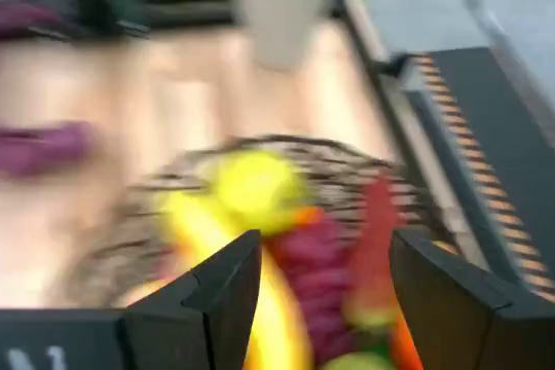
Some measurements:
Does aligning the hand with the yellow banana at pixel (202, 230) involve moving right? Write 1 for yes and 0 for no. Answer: 0
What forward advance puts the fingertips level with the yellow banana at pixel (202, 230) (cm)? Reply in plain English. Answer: Ignoring sideways offset, the yellow banana at pixel (202, 230) is ahead of the fingertips along the approach axis by 9.5 cm.
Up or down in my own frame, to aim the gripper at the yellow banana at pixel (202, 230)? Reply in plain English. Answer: For pointing at the yellow banana at pixel (202, 230), the required vertical shift in the end effector's frame is down.
